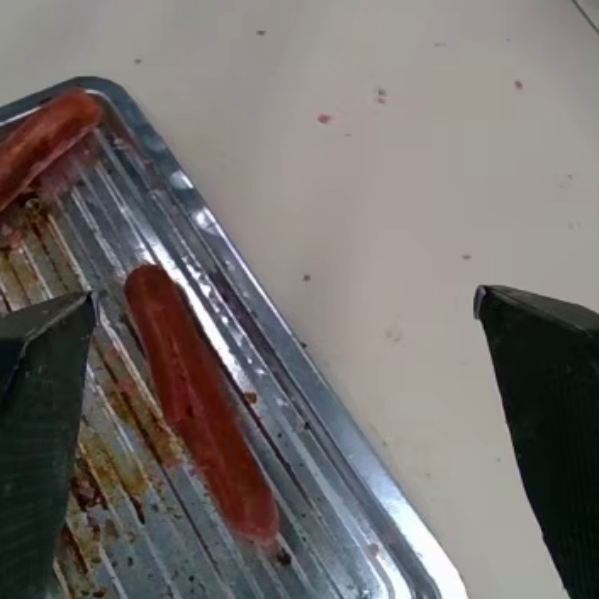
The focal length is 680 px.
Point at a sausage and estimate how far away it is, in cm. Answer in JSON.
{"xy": [197, 397], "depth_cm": 19.1}
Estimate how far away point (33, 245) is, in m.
0.224
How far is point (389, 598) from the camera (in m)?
0.186
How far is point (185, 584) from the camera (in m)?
0.185
